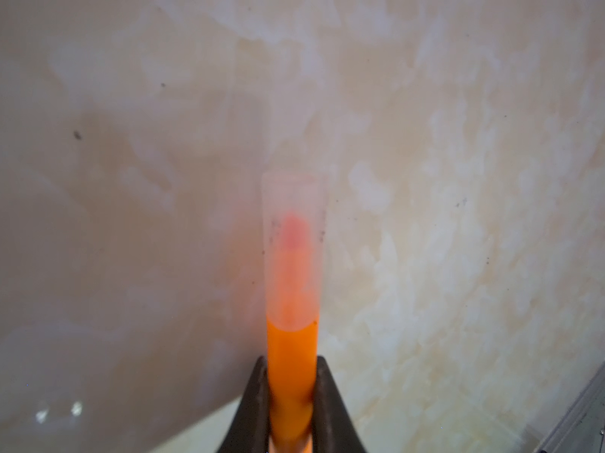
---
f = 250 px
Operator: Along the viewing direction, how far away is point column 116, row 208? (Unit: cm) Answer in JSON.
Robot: {"answer_cm": 7}
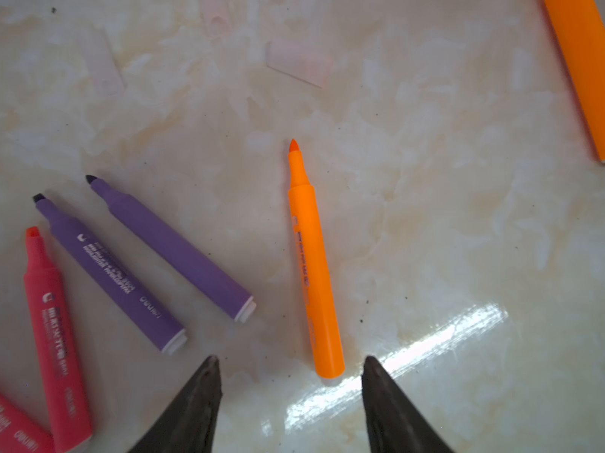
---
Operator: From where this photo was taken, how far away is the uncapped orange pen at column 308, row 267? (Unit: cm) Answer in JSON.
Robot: {"answer_cm": 14}
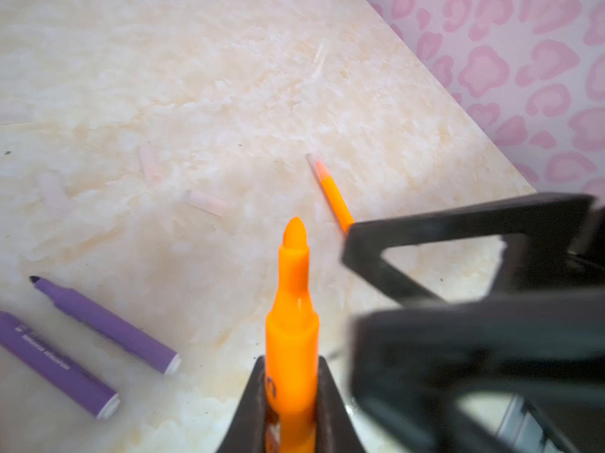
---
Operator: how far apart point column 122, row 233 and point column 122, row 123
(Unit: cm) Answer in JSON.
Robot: {"answer_cm": 12}
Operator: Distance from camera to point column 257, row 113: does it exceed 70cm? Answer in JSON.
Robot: {"answer": false}
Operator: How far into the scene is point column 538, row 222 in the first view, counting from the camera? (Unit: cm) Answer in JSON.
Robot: {"answer_cm": 19}
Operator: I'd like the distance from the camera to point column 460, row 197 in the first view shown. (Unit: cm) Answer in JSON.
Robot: {"answer_cm": 14}
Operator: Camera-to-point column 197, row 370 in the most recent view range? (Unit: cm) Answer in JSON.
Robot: {"answer_cm": 20}
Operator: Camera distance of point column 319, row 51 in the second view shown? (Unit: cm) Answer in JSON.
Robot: {"answer_cm": 16}
